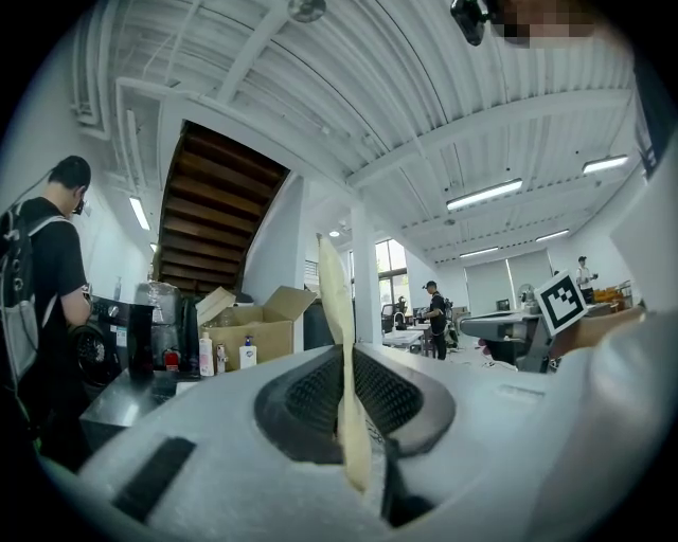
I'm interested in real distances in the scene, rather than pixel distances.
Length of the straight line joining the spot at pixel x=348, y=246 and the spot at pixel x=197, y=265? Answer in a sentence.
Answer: The spot at pixel x=197, y=265 lies at a distance from the spot at pixel x=348, y=246 of about 626.0 centimetres.
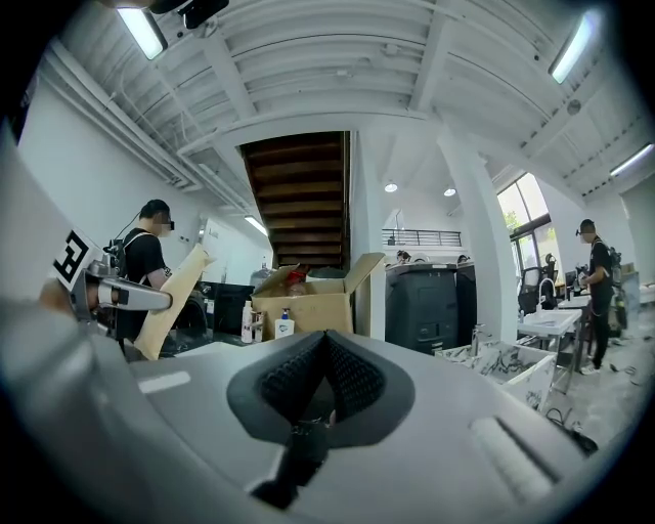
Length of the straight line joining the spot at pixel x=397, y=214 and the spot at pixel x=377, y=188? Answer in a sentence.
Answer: The spot at pixel x=377, y=188 lies at a distance from the spot at pixel x=397, y=214 of about 591.3 centimetres.
